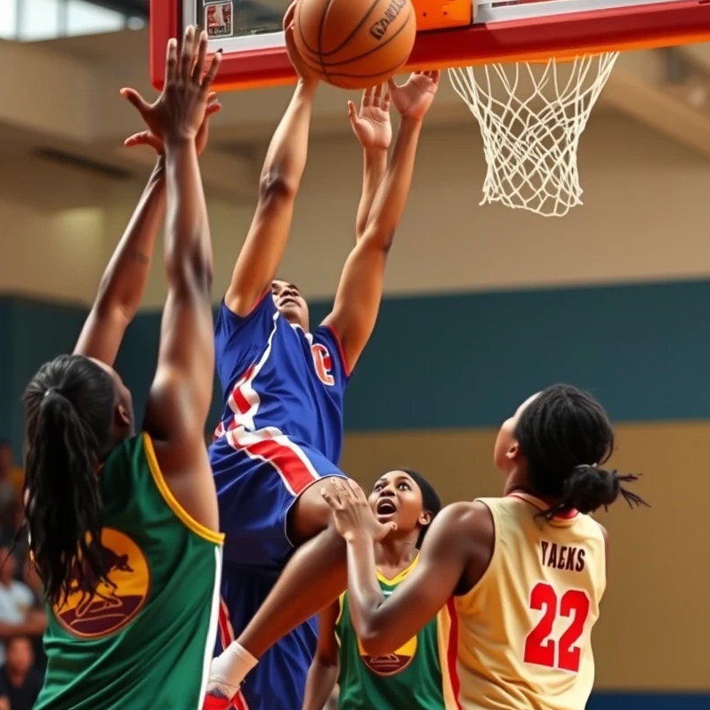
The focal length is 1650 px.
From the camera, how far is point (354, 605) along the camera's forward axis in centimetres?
323

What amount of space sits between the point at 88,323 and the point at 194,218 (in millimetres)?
410

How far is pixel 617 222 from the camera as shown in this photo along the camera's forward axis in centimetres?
1325

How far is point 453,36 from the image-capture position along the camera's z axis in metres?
4.86

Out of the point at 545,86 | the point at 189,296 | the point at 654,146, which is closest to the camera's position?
the point at 189,296

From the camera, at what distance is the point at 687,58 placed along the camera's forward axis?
36.2 ft

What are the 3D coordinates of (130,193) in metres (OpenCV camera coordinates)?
(-2.06, -1.48, 15.10)

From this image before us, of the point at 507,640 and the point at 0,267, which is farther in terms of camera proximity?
the point at 0,267

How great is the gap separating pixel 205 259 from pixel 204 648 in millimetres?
683

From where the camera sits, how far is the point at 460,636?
3.20 m

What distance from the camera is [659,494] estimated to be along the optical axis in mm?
13128

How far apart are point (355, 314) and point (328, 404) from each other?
12.6 inches

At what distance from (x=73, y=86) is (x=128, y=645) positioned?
967cm

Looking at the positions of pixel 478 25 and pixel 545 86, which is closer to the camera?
pixel 478 25

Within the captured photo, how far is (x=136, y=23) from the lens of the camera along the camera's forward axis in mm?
13151

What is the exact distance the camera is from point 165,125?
119 inches

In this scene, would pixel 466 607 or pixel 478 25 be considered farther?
pixel 478 25

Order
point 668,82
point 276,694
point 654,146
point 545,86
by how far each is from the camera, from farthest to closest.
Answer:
1. point 654,146
2. point 668,82
3. point 545,86
4. point 276,694

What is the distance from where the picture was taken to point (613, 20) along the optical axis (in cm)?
476

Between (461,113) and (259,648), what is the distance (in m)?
8.48

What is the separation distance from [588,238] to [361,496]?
33.2 feet

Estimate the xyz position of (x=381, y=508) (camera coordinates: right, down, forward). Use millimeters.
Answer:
(81, 473, 5082)

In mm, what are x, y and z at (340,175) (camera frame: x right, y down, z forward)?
(-126, -1534, 14158)
